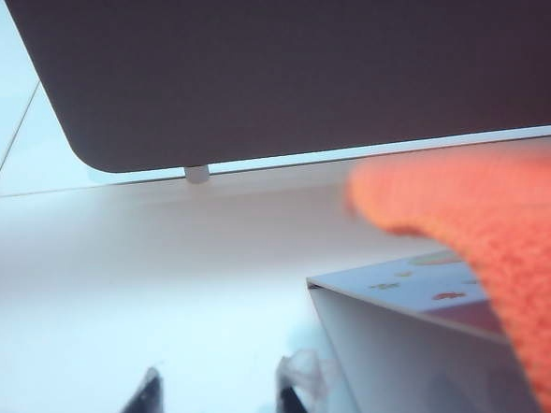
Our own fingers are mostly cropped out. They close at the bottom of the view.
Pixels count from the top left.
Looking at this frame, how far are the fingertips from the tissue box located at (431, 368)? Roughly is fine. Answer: The gap is 21 cm.
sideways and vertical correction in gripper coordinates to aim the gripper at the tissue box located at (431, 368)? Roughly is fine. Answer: Go 11 cm right and 12 cm down.
